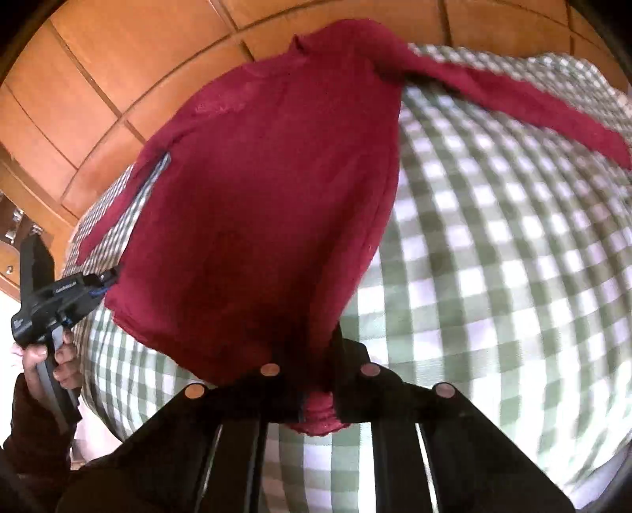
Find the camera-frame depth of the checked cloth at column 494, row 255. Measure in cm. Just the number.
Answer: 11.4
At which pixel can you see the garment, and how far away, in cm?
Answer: column 268, row 205, 18.1 centimeters
